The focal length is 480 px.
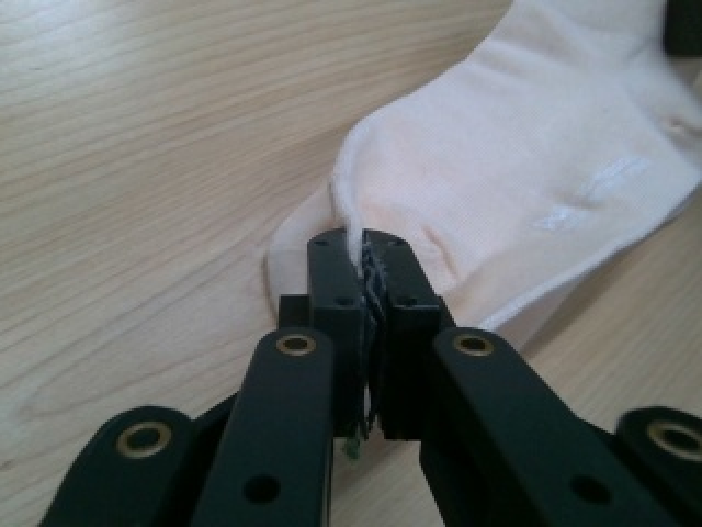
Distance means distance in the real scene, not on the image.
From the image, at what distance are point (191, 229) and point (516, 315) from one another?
8.9 centimetres

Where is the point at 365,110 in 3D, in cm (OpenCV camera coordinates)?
(0.5, -5.6, 17.4)

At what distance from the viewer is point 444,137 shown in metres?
0.153

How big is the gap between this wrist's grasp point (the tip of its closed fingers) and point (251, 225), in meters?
0.040

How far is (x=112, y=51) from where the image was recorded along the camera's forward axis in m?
0.147

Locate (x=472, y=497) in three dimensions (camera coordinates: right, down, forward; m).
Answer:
(0.016, 0.031, 0.065)

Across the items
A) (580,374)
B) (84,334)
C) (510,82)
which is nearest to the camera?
(84,334)

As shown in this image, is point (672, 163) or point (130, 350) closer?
point (130, 350)

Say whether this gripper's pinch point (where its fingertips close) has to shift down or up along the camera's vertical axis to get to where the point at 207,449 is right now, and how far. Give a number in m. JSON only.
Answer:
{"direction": "down", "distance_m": 0.018}

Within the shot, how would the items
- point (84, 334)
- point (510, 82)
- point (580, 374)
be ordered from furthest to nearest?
point (510, 82) > point (580, 374) > point (84, 334)

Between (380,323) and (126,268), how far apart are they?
0.232 feet

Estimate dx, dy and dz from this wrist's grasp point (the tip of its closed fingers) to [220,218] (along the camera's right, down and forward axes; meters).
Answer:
(-0.037, -0.019, 0.020)

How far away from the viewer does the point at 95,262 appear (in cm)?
11.4

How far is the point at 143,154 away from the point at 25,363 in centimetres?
6.6

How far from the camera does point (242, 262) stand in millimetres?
129

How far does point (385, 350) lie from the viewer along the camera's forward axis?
8.3 cm

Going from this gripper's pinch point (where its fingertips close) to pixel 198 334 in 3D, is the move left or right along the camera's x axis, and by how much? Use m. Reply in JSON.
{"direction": "left", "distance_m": 0.038}

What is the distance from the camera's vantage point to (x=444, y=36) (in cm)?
21.4

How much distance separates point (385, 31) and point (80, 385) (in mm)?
177

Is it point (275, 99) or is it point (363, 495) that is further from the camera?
point (275, 99)

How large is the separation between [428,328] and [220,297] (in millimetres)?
62

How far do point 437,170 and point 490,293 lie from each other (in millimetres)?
42

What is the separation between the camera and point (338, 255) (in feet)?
0.327

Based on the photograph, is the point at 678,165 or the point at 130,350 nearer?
the point at 130,350

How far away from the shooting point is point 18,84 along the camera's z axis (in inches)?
5.12

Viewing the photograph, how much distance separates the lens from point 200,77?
6.10 inches

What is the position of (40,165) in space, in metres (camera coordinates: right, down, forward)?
(-0.085, -0.027, 0.121)
